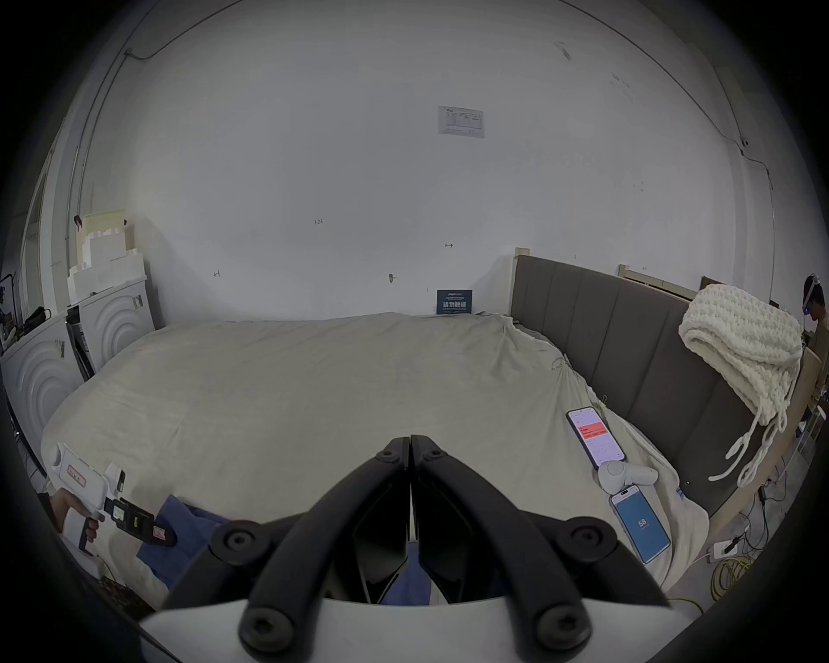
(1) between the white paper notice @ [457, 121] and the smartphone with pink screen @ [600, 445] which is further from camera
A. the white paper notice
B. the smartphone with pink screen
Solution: A.
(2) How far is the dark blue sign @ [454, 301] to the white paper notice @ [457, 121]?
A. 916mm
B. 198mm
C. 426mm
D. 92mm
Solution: A.
